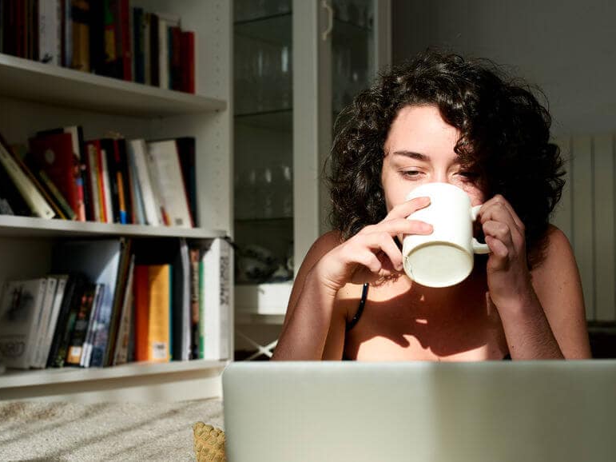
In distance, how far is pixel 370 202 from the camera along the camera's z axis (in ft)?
3.71

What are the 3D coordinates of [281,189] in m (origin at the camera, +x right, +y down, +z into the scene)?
(-0.08, -0.13, 2.62)

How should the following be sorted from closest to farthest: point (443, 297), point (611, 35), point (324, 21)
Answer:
point (443, 297)
point (324, 21)
point (611, 35)

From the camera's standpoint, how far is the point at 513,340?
0.84 m

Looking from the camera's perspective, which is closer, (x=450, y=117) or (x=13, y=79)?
(x=450, y=117)

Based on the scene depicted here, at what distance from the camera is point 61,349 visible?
6.96 ft

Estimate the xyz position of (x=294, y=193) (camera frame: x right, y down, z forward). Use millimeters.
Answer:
(-42, -115, 2596)

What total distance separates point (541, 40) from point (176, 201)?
2.49 m

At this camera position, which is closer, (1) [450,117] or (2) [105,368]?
(1) [450,117]

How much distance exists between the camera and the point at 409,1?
459 centimetres

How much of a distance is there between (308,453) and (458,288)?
24.5 inches

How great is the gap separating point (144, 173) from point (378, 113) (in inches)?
53.4

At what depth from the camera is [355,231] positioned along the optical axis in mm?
1118

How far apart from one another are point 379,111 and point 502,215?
1.08 feet

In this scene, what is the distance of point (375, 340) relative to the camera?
39.7 inches

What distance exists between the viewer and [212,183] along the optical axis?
2.50 meters

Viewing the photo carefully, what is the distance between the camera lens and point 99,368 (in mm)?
2129

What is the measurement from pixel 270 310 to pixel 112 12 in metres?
0.97

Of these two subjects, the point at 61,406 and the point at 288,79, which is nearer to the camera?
the point at 61,406

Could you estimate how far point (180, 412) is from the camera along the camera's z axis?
144 centimetres

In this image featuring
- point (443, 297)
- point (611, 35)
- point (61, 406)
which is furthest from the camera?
point (611, 35)

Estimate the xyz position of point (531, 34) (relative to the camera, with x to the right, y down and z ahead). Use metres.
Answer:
(1.13, -0.99, 4.22)

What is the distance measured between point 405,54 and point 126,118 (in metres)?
2.35
